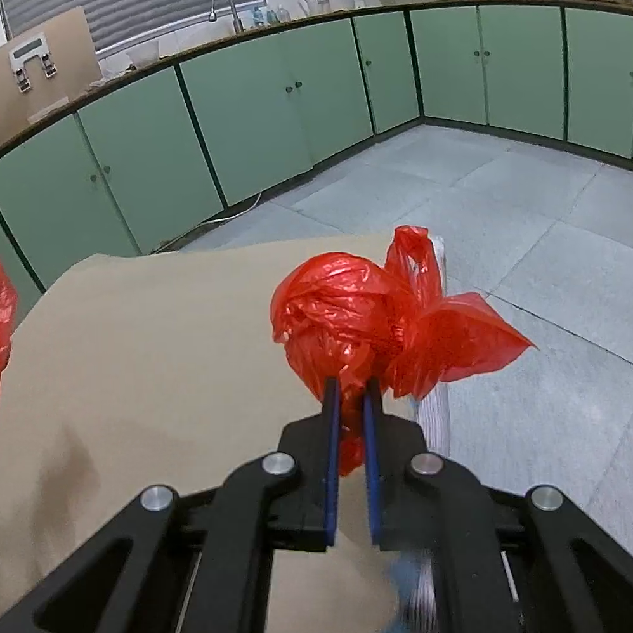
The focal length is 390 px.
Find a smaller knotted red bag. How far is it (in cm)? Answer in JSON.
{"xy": [343, 317], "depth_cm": 12.6}
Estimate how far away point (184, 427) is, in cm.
24.5
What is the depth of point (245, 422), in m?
0.240
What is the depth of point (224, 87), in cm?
138.1
